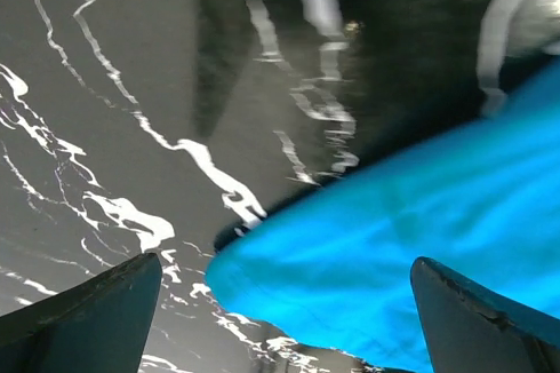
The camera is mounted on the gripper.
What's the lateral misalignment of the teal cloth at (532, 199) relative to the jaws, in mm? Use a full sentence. Measured left/right from the fingertips, the teal cloth sits 73 mm to the right.
